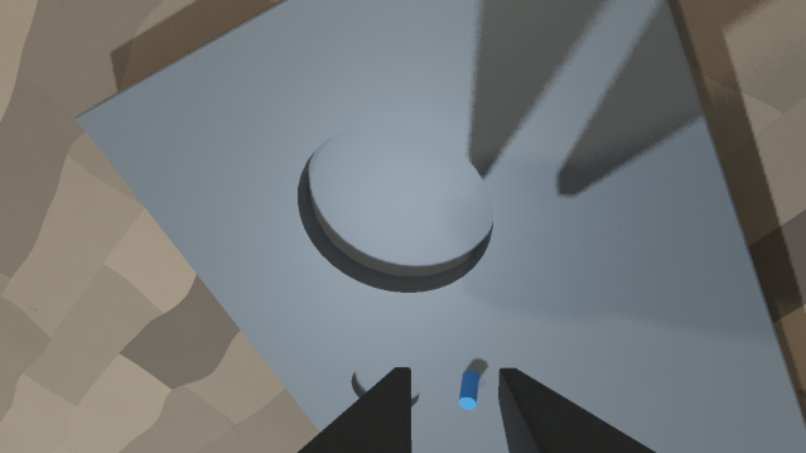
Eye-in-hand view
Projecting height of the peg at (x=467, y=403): 0.01 metres
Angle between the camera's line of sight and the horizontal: 54 degrees
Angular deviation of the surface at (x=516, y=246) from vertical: 90 degrees
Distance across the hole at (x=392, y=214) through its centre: 0.05 metres
